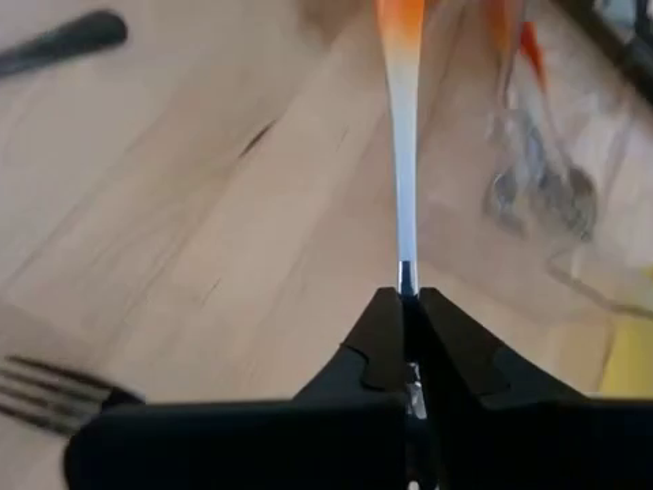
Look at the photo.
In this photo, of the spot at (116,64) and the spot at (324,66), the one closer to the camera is the spot at (116,64).
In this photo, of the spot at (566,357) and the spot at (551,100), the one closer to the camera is the spot at (566,357).
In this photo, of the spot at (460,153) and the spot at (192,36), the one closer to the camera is the spot at (192,36).
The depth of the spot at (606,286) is 32.3 centimetres.
